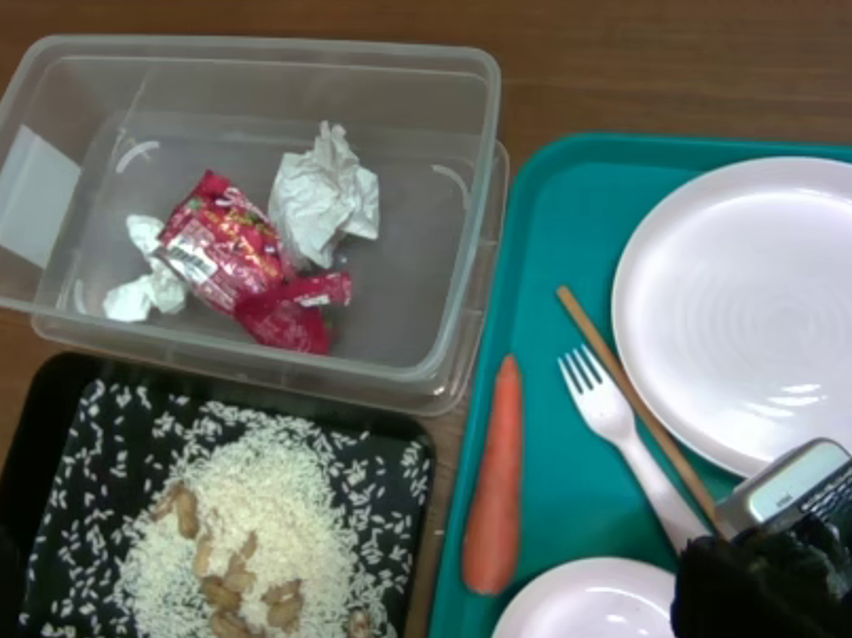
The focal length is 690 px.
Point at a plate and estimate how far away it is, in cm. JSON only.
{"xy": [810, 307], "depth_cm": 37.5}
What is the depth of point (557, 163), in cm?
43.4
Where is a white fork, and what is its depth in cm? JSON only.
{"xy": [599, 402], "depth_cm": 38.4}
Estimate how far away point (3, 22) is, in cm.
61.8
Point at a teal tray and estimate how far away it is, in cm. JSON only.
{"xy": [595, 180], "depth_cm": 43.1}
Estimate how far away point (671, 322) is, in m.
0.390
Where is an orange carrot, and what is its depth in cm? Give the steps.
Position in the image: (491, 539)
Opposite edges: (489, 594), (497, 375)
Apparent size = sqrt((497 - 489)**2 + (594 - 375)**2) = 219 px
Physical size ~ 11.9 cm
Distance = focal length * physical size / apparent size = 690 * 11.9 / 219 = 37.5 cm
